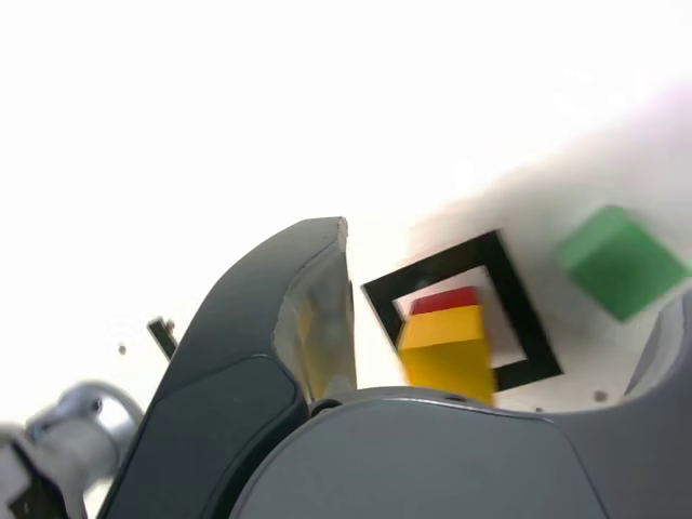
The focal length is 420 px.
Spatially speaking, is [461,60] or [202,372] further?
[461,60]

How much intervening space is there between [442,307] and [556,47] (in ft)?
0.505

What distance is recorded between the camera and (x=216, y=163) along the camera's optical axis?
294 mm

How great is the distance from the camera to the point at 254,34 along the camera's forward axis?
0.259m

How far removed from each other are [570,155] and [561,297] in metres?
0.085

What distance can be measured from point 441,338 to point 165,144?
0.232 metres

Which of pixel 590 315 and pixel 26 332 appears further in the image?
pixel 26 332

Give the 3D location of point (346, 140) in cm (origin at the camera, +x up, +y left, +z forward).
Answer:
(7.5, -0.2, 26.4)

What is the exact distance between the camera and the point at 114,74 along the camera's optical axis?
294mm

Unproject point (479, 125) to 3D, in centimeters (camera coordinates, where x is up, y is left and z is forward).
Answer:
(7.7, -7.8, 24.0)

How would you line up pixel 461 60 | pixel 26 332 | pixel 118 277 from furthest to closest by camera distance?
pixel 26 332
pixel 118 277
pixel 461 60

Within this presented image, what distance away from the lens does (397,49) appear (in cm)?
24.0

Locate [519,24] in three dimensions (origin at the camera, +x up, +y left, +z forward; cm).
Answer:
(12.4, -9.3, 22.0)

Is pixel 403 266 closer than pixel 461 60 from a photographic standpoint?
No

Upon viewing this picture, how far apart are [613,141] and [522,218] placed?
61 mm

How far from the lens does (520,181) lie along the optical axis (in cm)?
24.3

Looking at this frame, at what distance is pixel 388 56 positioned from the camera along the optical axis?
0.242 meters

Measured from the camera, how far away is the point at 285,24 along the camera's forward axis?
0.829 feet

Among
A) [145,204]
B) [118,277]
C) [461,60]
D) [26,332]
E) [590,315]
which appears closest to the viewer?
[461,60]

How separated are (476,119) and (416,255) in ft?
0.292

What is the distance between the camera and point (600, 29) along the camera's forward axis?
211 mm

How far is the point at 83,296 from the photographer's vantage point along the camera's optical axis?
1.206 ft

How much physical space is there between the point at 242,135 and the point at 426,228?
136 mm
